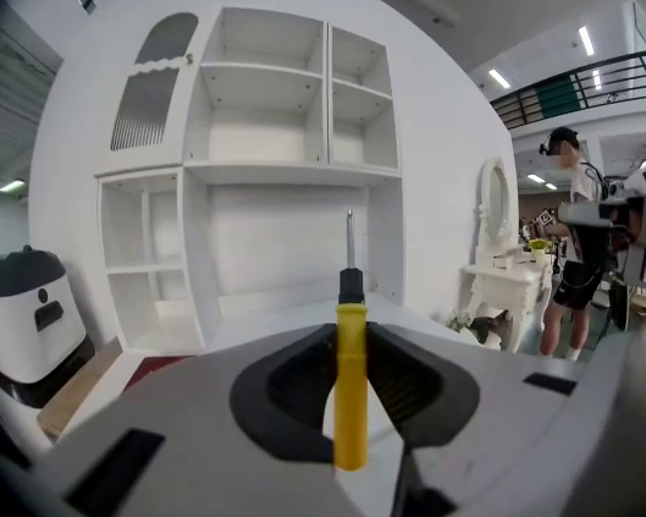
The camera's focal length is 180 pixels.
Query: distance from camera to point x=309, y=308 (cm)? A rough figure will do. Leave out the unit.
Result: 77
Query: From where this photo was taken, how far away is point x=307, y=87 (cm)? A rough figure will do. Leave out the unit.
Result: 48
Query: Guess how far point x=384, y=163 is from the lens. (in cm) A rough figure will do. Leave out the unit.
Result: 65
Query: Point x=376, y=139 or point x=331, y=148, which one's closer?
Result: point x=331, y=148
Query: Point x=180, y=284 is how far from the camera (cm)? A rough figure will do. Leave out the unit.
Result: 69
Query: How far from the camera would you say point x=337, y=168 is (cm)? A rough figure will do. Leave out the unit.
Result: 51
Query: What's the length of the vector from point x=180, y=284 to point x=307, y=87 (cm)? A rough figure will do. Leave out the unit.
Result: 90
